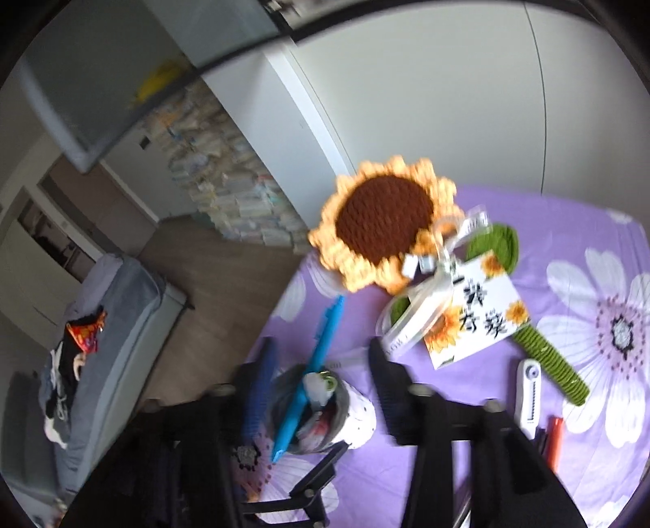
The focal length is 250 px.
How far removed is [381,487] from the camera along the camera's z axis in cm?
17.1

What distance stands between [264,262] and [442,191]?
1.135 m

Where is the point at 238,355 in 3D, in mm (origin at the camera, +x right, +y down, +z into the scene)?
(-374, 346, 1028)

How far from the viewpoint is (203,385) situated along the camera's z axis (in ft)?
3.310

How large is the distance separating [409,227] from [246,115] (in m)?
0.560

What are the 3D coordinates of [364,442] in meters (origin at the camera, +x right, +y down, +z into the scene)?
(0.040, 0.160, 0.203)

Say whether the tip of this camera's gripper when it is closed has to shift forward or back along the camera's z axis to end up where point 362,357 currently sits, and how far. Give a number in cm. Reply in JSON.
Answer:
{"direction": "forward", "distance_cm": 13.5}

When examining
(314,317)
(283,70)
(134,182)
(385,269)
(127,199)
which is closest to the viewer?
(385,269)

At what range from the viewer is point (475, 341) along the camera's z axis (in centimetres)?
19.5

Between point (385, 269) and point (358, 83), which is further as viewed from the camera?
point (358, 83)

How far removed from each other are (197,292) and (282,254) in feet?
2.181

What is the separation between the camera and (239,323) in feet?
3.733

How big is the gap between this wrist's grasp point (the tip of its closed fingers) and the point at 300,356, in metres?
0.184

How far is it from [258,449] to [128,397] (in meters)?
1.385

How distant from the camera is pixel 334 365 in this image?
0.274m

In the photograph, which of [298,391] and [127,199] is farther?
[127,199]

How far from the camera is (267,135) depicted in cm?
59.0

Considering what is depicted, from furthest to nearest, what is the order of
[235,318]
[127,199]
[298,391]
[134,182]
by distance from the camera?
[127,199]
[134,182]
[235,318]
[298,391]

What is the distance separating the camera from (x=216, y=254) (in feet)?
5.301

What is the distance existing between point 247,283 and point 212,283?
1.070 feet

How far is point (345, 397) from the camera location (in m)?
0.157

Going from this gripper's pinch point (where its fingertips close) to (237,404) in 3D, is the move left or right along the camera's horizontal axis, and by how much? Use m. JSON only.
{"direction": "left", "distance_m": 0.029}

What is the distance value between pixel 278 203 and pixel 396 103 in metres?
0.685

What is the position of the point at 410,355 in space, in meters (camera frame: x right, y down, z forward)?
(0.091, 0.081, 0.242)

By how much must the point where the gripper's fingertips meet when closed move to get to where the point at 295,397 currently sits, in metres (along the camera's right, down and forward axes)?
(-0.020, 0.046, 0.029)

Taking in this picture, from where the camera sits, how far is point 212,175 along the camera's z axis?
105.2 cm

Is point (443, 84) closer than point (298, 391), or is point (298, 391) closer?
point (298, 391)
